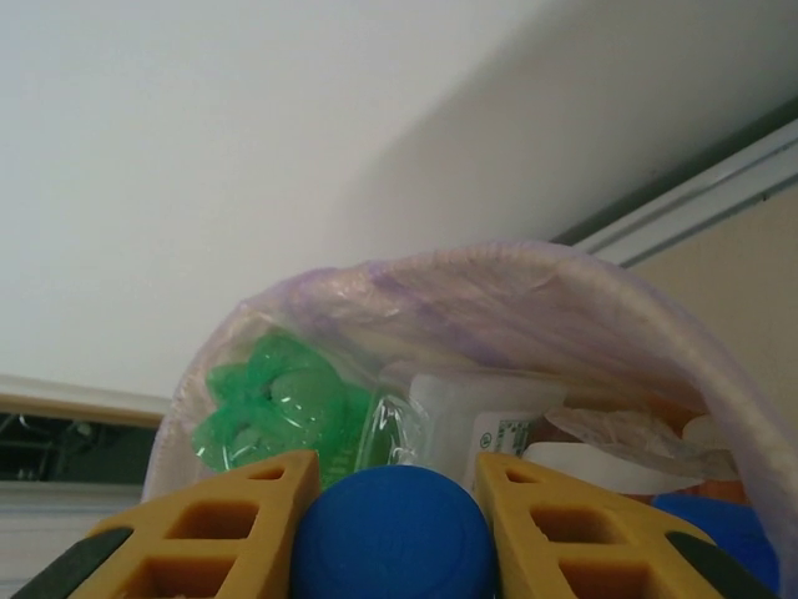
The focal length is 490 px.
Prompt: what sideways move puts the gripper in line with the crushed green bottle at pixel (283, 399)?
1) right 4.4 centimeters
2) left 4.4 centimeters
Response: 2

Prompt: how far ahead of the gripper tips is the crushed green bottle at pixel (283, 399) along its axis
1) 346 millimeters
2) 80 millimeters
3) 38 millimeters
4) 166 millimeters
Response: 2

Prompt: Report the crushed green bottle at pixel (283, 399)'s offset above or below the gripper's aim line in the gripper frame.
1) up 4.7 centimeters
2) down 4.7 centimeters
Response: 2

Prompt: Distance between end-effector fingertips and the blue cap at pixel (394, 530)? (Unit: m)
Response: 0.022 meters

